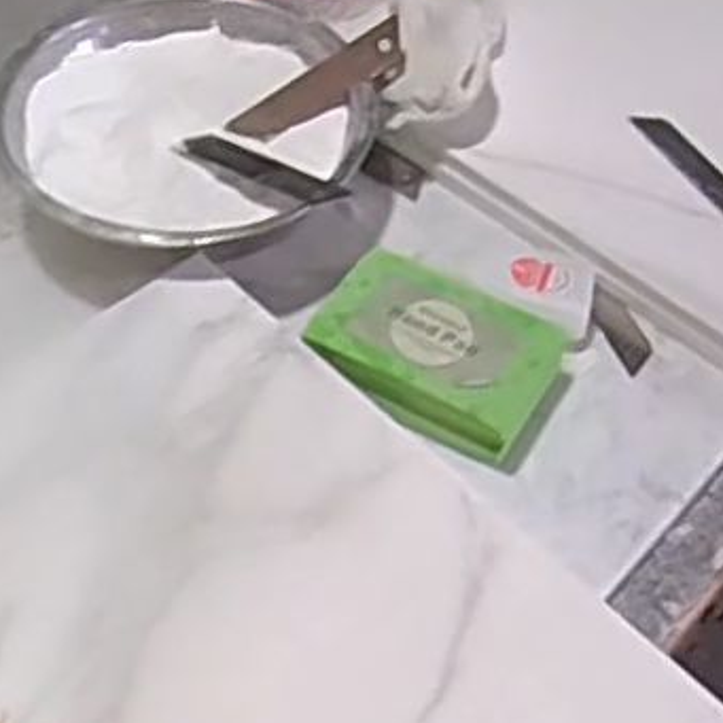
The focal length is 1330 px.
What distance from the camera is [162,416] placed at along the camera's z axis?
51.2cm

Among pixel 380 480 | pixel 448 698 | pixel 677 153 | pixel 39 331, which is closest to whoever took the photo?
pixel 448 698

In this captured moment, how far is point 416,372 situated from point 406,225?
0.117 metres

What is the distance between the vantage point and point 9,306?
1.895 feet

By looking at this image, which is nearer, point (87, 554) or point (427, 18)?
point (87, 554)

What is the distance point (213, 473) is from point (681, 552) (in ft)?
0.611

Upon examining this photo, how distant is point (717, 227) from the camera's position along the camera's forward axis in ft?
1.943

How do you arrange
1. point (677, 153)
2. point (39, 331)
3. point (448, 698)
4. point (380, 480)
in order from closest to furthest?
point (448, 698), point (380, 480), point (39, 331), point (677, 153)

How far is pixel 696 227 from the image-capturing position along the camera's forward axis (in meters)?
0.593

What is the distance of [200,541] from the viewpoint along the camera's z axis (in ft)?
1.564

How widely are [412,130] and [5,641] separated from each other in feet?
0.985

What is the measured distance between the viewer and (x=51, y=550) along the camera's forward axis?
0.474 meters

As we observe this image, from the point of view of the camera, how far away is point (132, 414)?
0.514 m

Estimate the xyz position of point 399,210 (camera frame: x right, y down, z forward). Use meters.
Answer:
(0.018, -0.072, 0.629)

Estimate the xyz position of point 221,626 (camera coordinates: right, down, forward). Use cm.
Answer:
(-4.6, 8.8, 46.0)

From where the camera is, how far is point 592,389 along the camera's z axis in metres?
0.562

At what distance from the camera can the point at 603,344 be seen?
57.6 cm

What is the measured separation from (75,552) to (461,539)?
0.134 m

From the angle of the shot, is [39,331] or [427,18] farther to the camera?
[427,18]

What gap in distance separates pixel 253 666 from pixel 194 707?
0.074 ft

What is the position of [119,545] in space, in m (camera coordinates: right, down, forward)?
(-0.083, 0.063, 0.476)

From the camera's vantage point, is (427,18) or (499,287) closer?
(499,287)

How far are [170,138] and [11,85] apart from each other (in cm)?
7.2
